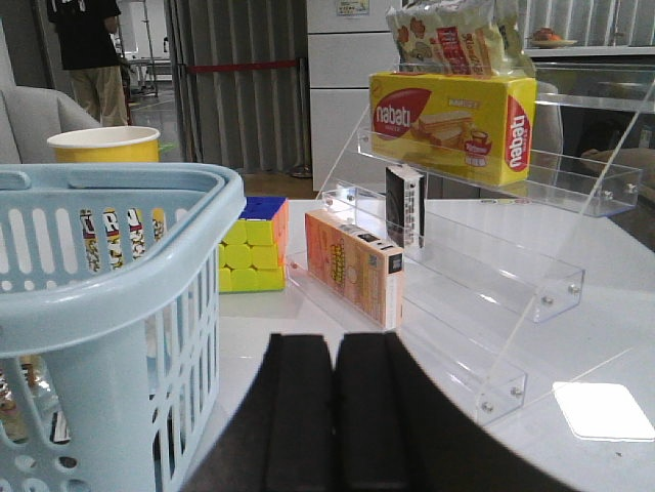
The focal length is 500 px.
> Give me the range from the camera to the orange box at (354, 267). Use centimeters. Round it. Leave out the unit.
51
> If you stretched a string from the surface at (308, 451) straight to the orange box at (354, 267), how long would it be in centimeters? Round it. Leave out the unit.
44
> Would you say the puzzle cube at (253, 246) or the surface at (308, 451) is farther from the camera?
puzzle cube at (253, 246)
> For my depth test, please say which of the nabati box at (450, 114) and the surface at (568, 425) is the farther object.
nabati box at (450, 114)
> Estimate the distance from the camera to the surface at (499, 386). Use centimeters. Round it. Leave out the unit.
42
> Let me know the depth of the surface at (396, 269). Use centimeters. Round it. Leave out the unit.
47
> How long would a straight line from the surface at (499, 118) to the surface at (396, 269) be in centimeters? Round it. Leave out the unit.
16
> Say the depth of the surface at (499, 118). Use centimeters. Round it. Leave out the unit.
43
